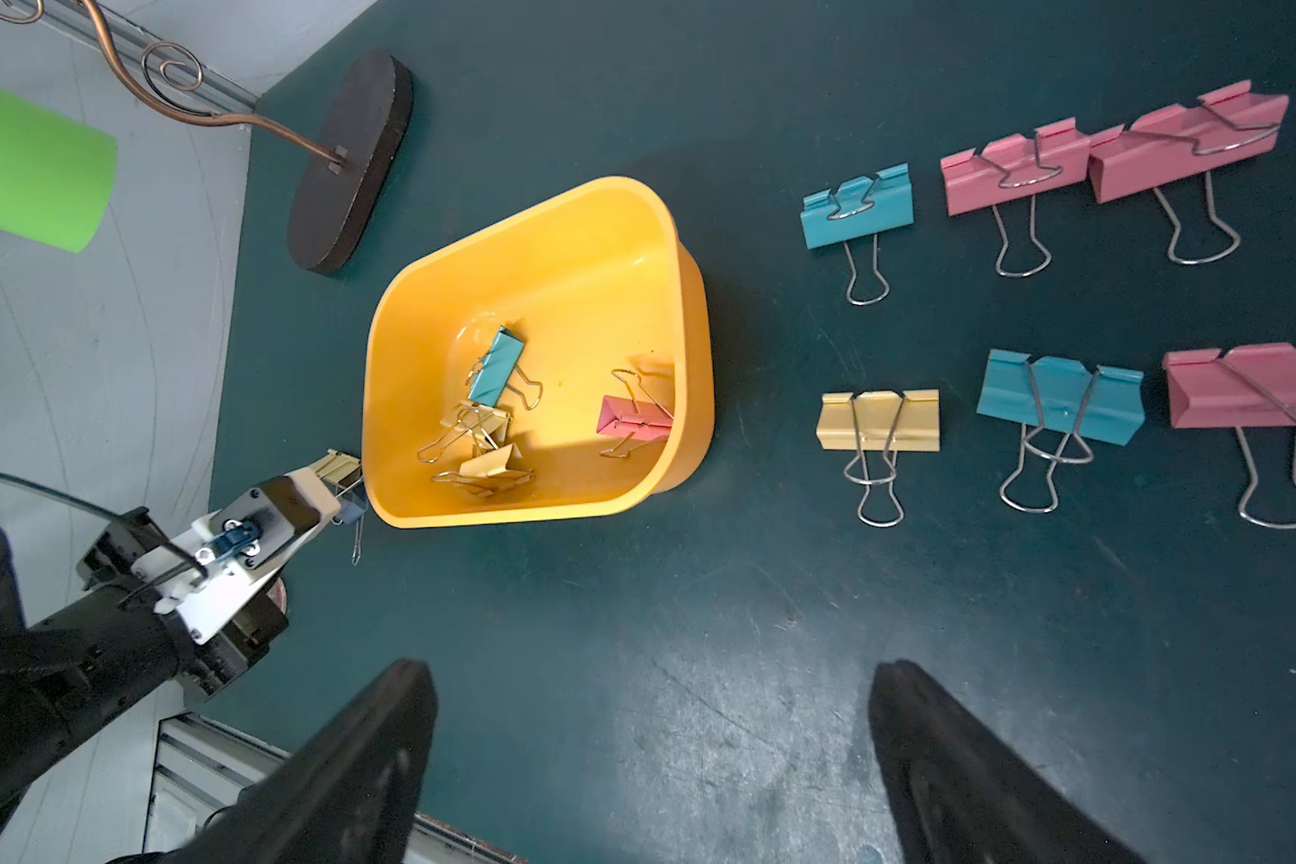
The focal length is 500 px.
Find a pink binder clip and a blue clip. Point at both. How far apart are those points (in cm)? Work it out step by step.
Pink binder clip: pixel (1215, 124), depth: about 18.2 cm
Blue clip: pixel (1061, 378), depth: about 20.7 cm
Gap across the image: about 9.2 cm
Depth gap = 20.7 - 18.2 = 2.5 cm
Distance = sqrt(gap across the image^2 + depth gap^2) = sqrt(9.2^2 + 2.5^2) = 9.5 cm
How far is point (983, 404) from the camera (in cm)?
21.4
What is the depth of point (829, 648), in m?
0.239
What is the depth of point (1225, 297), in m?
0.191
